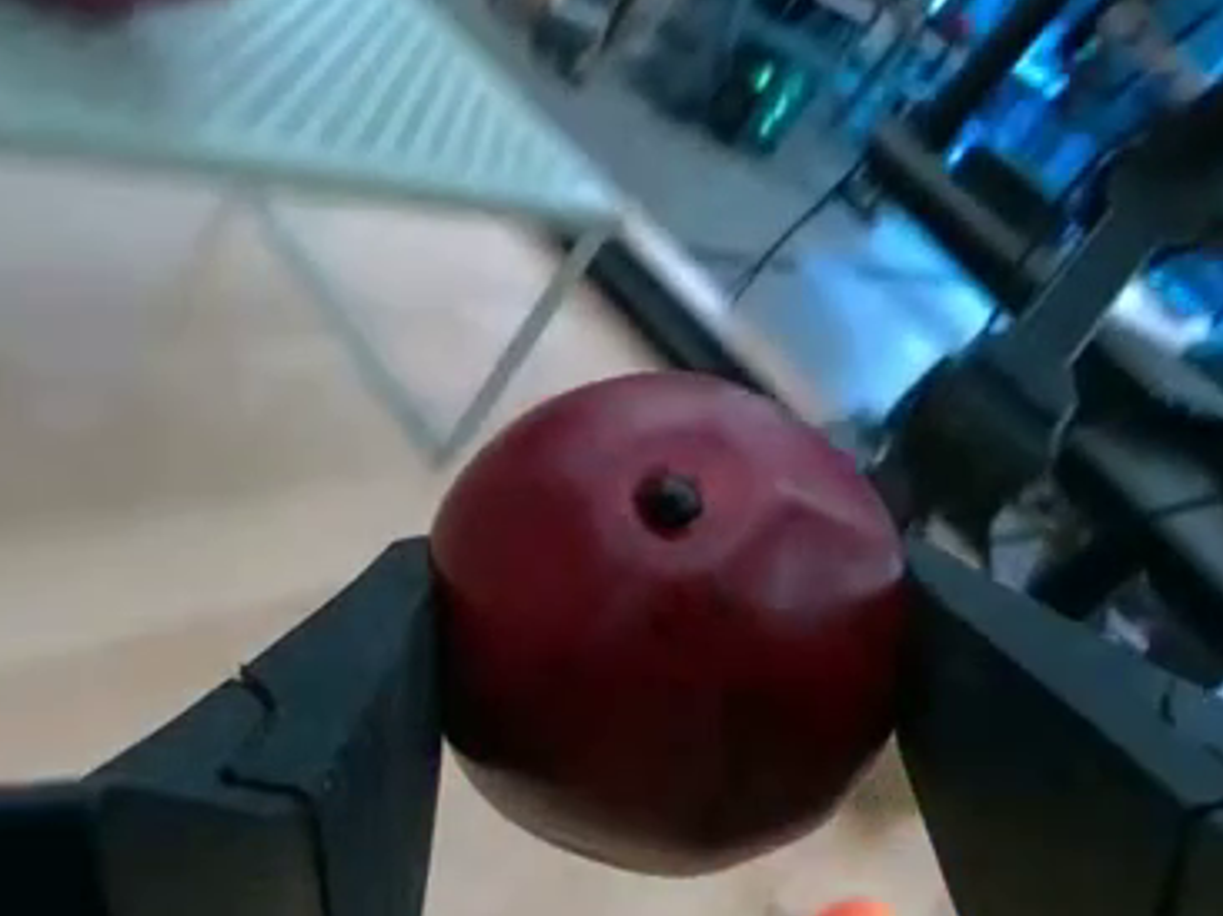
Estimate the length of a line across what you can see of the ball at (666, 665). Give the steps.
True size: about 4.6 cm
Edge pixels: (666, 372), (666, 874)
Size in the image = 874 - 372 = 502 px
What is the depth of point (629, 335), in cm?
76.6
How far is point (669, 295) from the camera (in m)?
0.826
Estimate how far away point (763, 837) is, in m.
0.096
